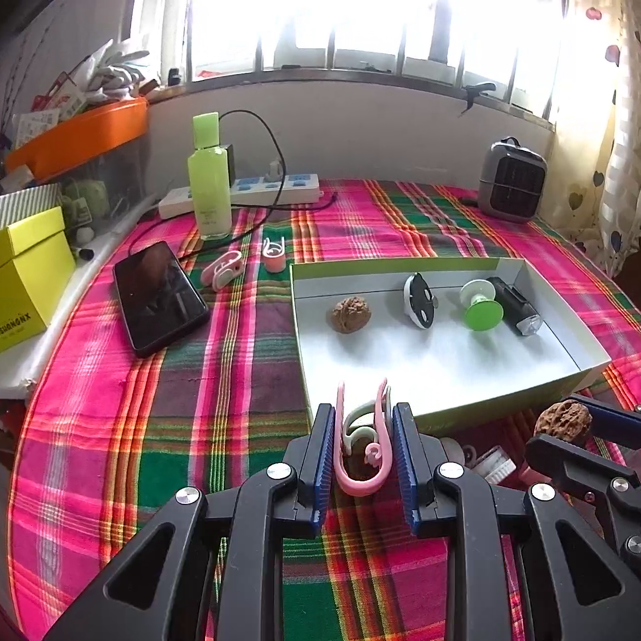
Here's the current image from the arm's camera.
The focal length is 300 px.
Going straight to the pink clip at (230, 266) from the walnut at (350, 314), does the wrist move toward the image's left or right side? left
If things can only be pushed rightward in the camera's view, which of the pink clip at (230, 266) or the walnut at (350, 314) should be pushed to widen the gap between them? the walnut
